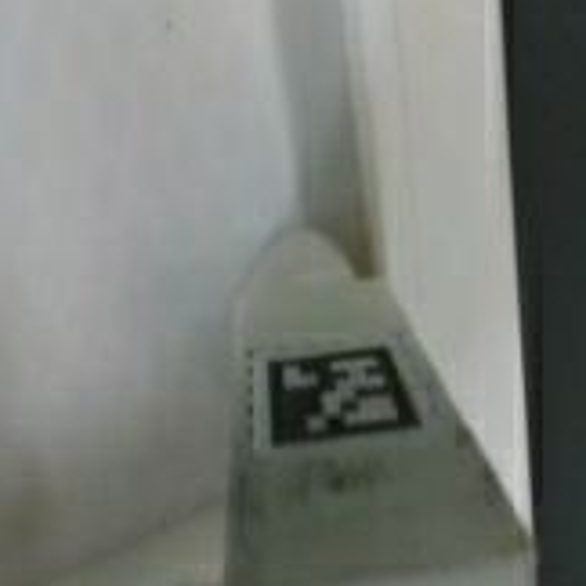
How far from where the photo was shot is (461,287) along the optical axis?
12.1 centimetres

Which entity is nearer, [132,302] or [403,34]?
[403,34]

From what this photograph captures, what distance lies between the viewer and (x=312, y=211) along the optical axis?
0.464 feet

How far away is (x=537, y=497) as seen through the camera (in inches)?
6.41

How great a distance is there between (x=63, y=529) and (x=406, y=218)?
0.098m

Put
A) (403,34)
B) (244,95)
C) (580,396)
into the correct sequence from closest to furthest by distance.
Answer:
(403,34), (244,95), (580,396)

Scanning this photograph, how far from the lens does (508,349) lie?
12.4 cm

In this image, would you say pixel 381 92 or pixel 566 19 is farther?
pixel 566 19

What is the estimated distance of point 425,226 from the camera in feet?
0.389

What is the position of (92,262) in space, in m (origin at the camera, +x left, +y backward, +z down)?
(0.048, -0.139, -0.004)

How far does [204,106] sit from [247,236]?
0.066 feet

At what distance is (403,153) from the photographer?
4.54 inches

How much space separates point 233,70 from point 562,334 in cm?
9.8

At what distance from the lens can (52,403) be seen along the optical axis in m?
0.143

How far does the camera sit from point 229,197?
0.457ft

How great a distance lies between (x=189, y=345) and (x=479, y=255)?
0.232 feet

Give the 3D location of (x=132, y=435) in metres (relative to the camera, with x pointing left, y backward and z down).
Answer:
(0.041, -0.146, 0.020)

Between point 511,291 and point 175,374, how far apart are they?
0.081 meters

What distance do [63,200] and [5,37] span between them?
0.023 m

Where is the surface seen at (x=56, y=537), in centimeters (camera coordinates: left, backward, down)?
(6.1, -14.9, 3.5)

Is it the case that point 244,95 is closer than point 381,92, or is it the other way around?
point 381,92

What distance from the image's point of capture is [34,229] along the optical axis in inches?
5.38

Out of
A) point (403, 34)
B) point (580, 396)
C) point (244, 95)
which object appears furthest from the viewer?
point (580, 396)
